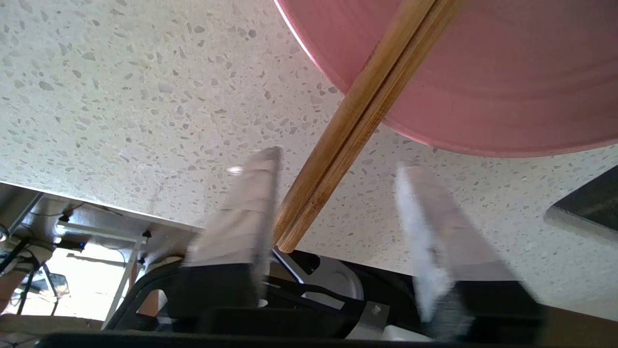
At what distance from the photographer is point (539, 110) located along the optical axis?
13.0 cm

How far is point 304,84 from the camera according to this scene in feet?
0.42

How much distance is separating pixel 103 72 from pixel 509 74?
0.16 metres

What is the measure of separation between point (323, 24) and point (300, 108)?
0.04 metres

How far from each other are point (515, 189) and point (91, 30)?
226 mm

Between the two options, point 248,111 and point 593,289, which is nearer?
point 248,111

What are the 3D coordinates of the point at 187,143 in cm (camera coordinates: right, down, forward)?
(-5.9, -1.7, 14.9)

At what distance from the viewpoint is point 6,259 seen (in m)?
1.28

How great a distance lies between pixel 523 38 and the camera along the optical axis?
0.396 feet

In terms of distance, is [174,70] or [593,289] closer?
[174,70]

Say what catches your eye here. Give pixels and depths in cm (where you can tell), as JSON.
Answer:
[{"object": "pink plate", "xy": [507, 72], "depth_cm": 12.7}, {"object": "chopsticks", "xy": [366, 107]}]

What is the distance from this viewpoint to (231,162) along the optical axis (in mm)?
159

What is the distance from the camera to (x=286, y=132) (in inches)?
5.78

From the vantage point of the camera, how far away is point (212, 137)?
0.15 m

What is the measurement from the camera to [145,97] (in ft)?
0.43

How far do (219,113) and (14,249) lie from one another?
172.2cm

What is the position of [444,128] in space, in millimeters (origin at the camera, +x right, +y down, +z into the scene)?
(54, -20, 127)

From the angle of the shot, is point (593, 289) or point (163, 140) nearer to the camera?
point (163, 140)
